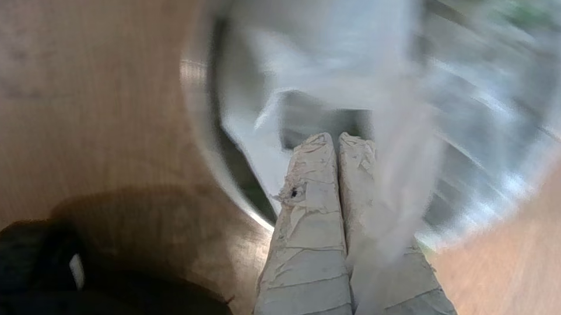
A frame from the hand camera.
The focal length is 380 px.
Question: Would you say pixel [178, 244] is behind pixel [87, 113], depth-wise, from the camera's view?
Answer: Yes.

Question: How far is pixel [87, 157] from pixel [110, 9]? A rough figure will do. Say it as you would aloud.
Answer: Eight inches.

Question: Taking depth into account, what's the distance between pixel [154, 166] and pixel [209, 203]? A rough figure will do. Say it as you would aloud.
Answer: Four inches.

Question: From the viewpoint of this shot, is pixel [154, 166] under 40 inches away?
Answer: Yes.

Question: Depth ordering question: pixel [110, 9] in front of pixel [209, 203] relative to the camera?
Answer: Yes.

